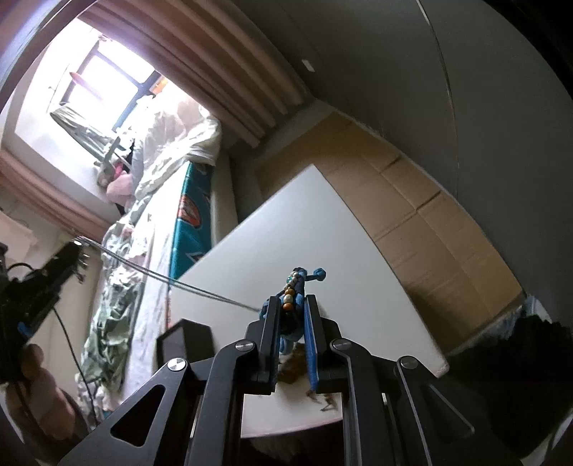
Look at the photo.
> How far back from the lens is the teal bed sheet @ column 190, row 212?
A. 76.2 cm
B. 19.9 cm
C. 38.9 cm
A
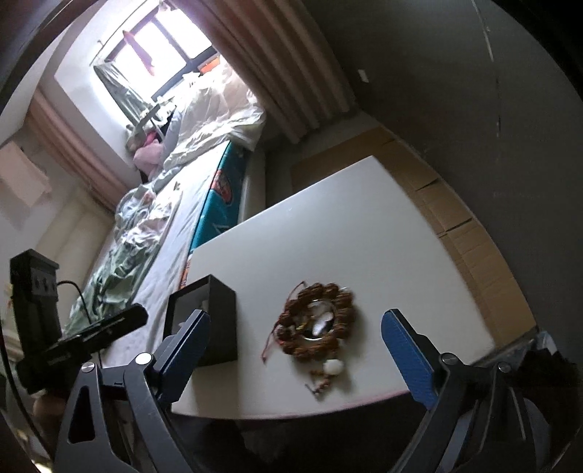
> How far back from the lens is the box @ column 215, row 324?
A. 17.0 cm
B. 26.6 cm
B
